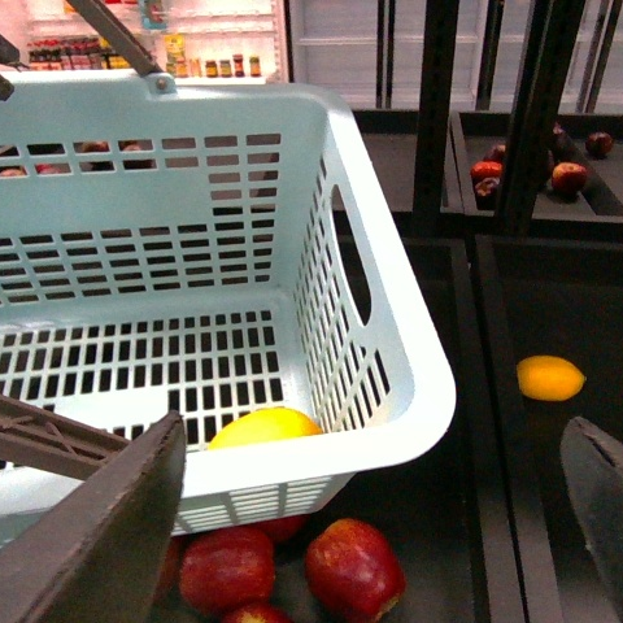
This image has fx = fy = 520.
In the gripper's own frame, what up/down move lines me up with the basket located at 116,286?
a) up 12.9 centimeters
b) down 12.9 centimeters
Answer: b
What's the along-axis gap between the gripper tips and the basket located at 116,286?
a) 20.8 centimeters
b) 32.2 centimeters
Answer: b
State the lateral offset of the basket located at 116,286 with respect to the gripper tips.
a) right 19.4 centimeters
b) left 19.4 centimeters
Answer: b
